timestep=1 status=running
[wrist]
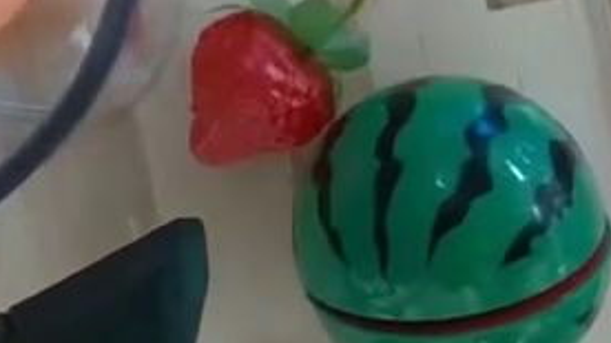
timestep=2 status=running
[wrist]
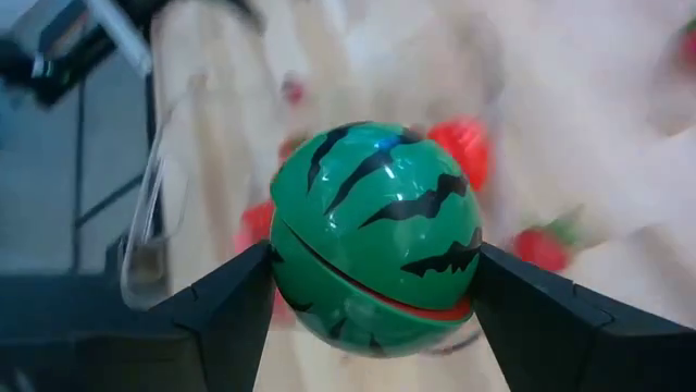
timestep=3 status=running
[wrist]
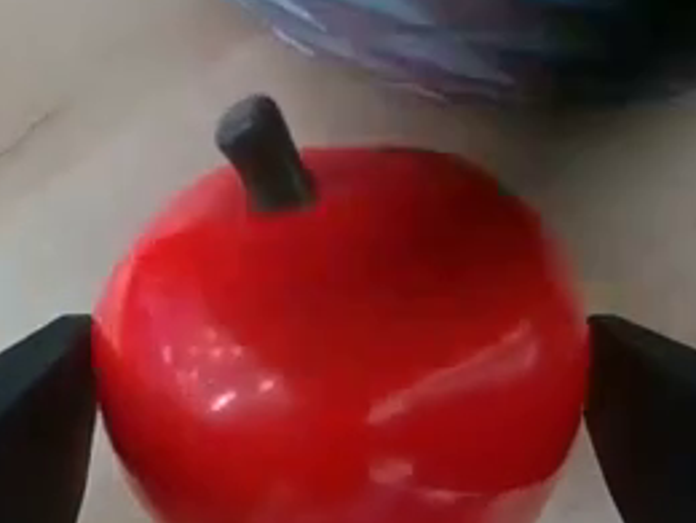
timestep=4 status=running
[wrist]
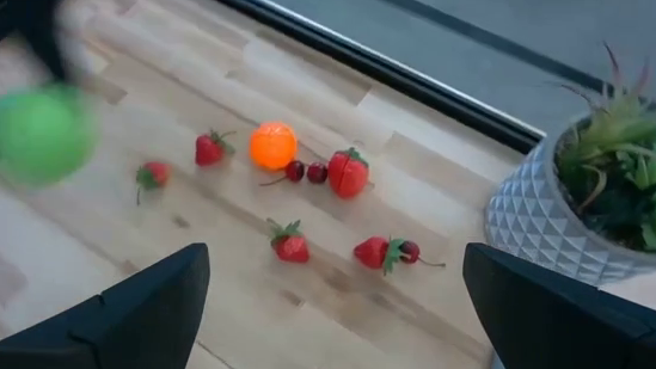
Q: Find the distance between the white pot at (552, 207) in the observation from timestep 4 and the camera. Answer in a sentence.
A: The z-distance from the camera to the white pot at (552, 207) in the observation from timestep 4 is 301 mm.
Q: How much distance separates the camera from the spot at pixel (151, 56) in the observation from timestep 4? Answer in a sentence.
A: Measured from the camera, the spot at pixel (151, 56) in the observation from timestep 4 is 499 mm away.
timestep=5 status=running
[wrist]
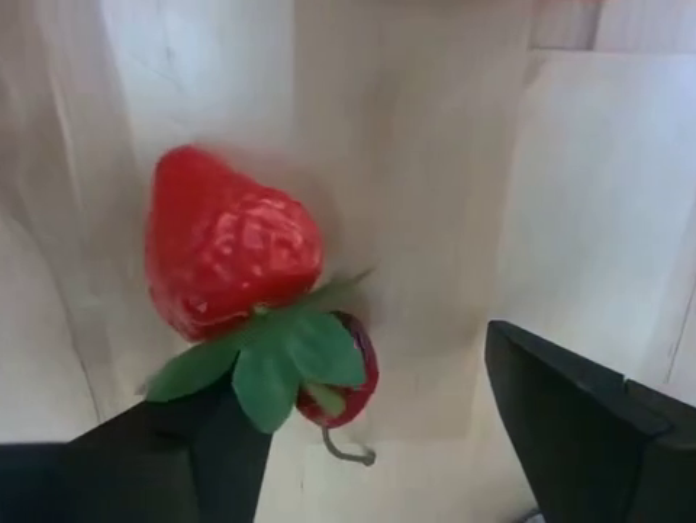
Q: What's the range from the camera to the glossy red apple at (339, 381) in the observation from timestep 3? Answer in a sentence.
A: The glossy red apple at (339, 381) in the observation from timestep 3 sits 87 mm from the camera.
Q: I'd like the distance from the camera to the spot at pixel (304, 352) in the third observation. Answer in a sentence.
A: From the lens, the spot at pixel (304, 352) in the third observation is about 88 mm away.
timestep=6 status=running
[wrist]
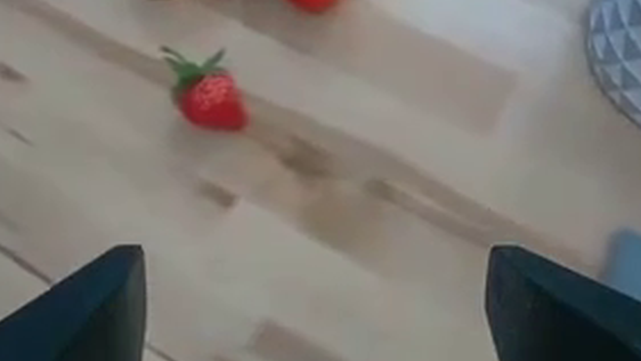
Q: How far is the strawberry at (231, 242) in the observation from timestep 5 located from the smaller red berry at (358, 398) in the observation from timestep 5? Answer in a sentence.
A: The smaller red berry at (358, 398) in the observation from timestep 5 lies at a distance from the strawberry at (231, 242) in the observation from timestep 5 of about 43 mm.
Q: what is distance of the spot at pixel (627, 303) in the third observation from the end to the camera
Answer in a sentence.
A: The z-distance from the camera to the spot at pixel (627, 303) in the third observation from the end is 72 mm.
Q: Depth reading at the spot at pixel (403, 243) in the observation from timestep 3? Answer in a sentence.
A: Relative to the camera, the spot at pixel (403, 243) in the observation from timestep 3 sits at a depth of 93 mm.
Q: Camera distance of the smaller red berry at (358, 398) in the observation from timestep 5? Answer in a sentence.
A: Measured from the camera, the smaller red berry at (358, 398) in the observation from timestep 5 is 99 mm away.
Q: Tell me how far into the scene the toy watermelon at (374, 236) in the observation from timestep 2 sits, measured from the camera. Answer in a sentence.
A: Measured from the camera, the toy watermelon at (374, 236) in the observation from timestep 2 is 79 mm away.
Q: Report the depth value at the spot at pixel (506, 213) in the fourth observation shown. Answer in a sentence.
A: The distance between the lens and the spot at pixel (506, 213) in the fourth observation shown is 366 mm.
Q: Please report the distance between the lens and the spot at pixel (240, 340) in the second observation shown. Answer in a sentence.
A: The depth of the spot at pixel (240, 340) in the second observation shown is 74 mm.
